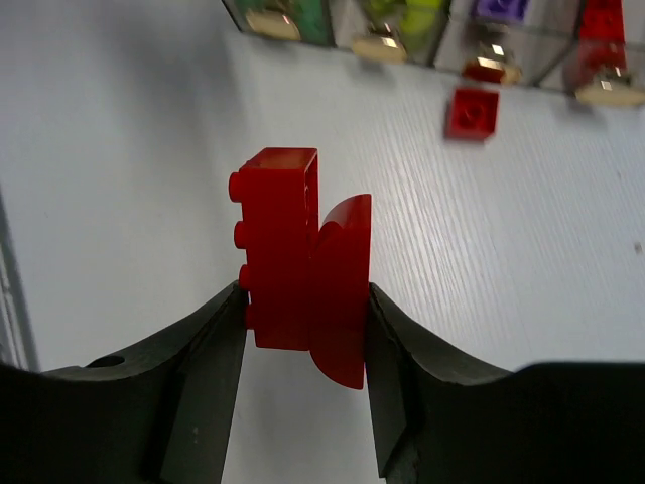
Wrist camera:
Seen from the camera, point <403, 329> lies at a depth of 0.100 m.
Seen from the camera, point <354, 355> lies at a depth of 0.135 m.
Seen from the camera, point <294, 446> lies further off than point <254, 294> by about 0.173 m.
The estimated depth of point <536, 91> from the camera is 0.299 m.
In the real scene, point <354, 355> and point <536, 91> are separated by 0.274 m, point to point.
